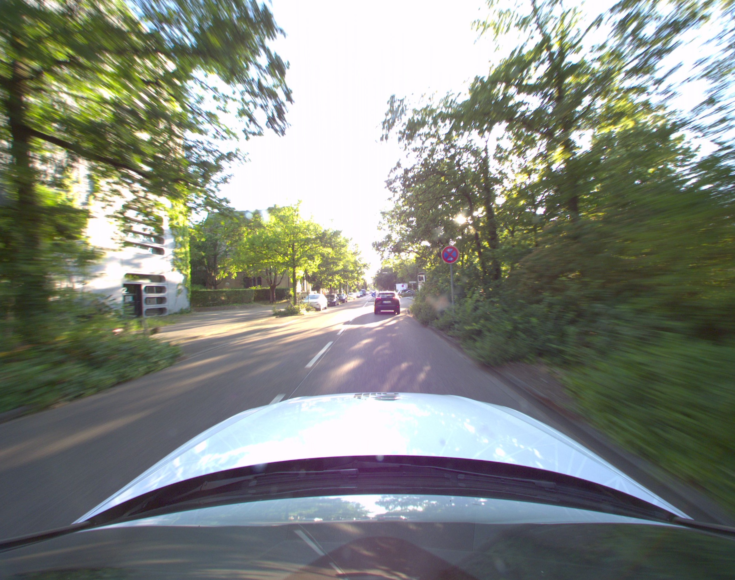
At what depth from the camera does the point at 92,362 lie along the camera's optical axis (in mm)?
4860

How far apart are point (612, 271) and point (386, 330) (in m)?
7.46

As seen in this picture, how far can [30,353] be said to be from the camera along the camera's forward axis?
16.6 feet

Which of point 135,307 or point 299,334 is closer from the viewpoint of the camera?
point 299,334

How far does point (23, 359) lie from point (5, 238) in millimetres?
7919

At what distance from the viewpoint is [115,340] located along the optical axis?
20.8ft

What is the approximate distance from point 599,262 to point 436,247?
666 inches

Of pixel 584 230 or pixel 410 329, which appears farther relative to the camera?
pixel 410 329

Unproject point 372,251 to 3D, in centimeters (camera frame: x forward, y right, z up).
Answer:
(3524, 0, 462)

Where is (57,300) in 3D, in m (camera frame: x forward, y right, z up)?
(5.56, -6.36, -0.23)

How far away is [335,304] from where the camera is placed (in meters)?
33.3

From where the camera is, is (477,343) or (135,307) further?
(135,307)

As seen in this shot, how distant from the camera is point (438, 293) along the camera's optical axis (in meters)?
12.8

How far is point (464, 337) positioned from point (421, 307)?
7870mm

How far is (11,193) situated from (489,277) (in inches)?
494

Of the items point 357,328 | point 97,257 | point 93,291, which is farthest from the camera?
point 357,328

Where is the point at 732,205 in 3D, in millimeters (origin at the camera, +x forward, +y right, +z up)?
(2770, 3627, 823)

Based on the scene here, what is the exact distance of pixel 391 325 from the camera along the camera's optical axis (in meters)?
12.3

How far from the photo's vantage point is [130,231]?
31.3 feet

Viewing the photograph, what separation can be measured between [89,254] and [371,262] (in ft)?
186

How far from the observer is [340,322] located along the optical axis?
14.2m

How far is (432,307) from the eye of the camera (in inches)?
498

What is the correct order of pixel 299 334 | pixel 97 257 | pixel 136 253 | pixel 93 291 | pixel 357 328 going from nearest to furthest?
1. pixel 97 257
2. pixel 93 291
3. pixel 299 334
4. pixel 357 328
5. pixel 136 253
